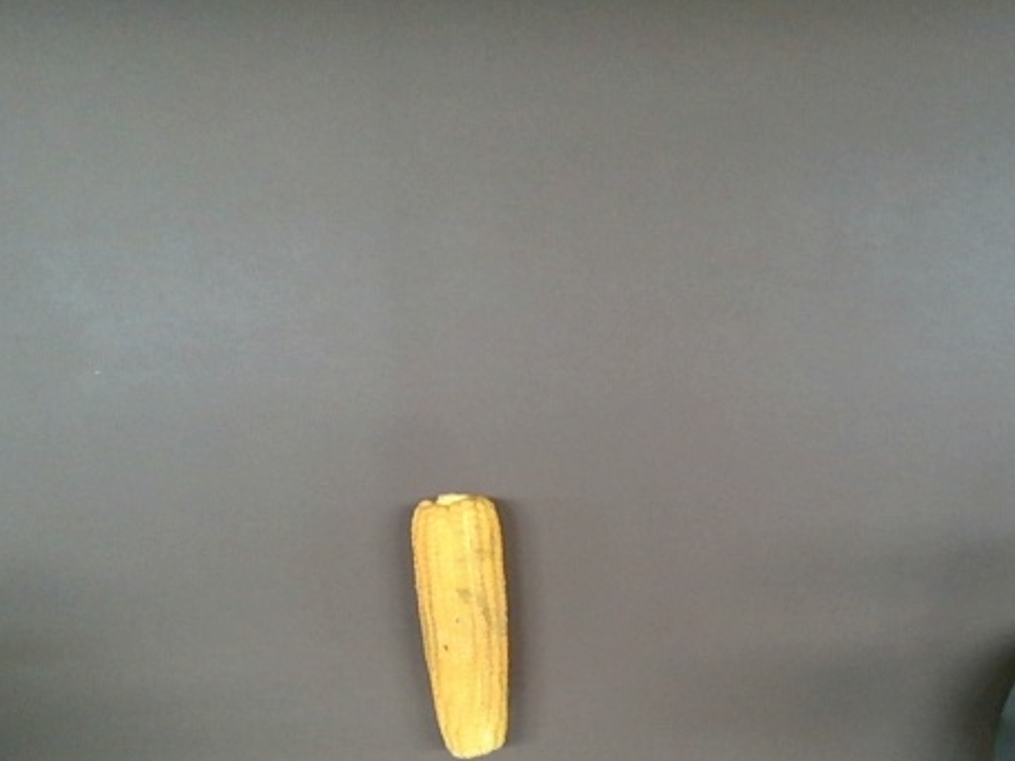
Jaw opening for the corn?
Approximately 4.8 centimetres
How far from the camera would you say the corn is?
Approximately 48.0 centimetres
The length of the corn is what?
Approximately 15.4 centimetres
